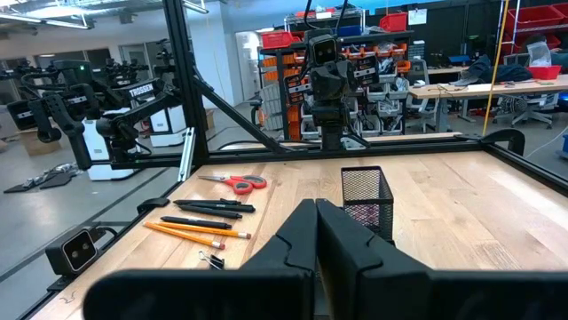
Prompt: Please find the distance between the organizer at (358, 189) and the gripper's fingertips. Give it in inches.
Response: 11.5 inches

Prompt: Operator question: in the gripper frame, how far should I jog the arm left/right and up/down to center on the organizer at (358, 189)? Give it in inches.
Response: Right: 3.4 inches, then down: 4.6 inches

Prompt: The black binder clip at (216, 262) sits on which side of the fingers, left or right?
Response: Left

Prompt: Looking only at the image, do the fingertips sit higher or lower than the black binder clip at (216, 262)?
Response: Higher

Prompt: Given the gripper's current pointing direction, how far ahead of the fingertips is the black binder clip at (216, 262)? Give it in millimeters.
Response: 212 millimeters

